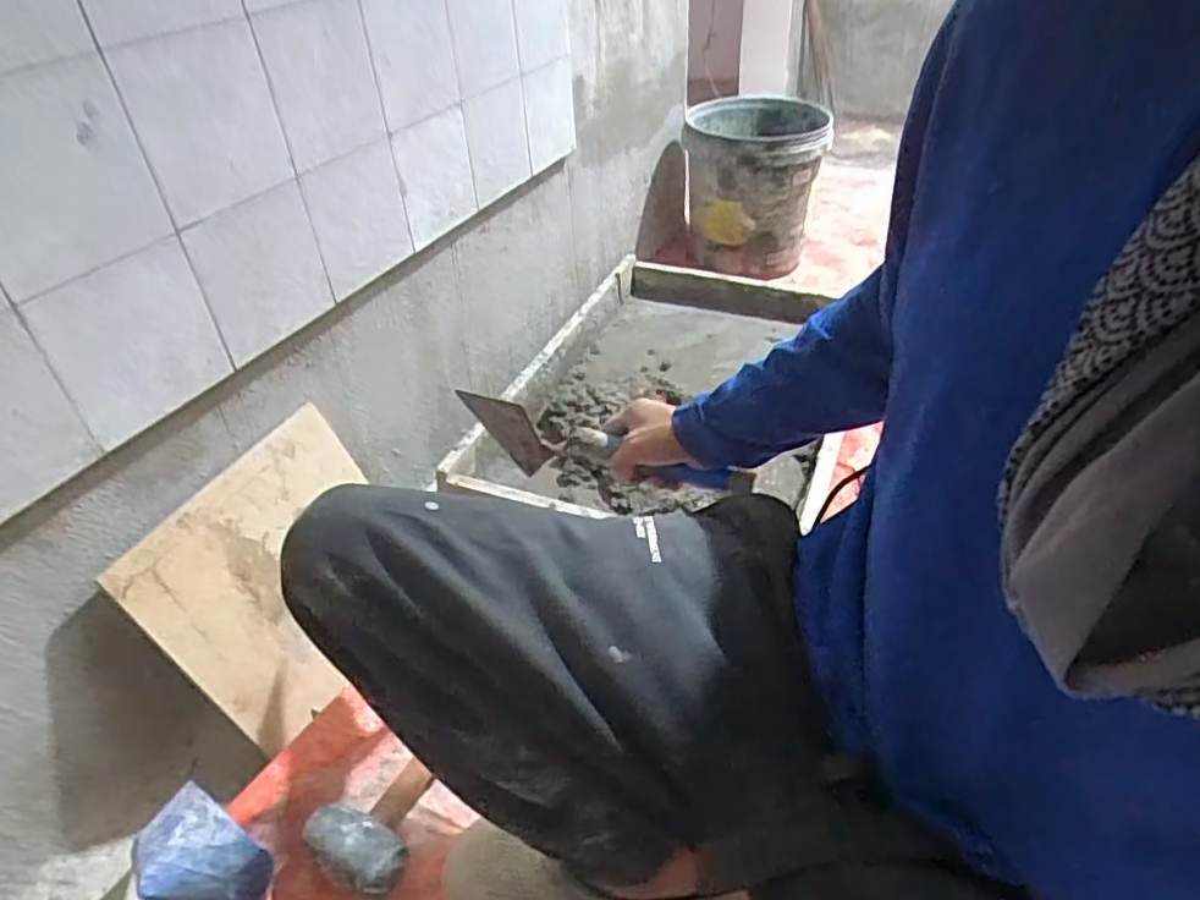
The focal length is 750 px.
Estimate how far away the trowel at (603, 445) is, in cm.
72.6
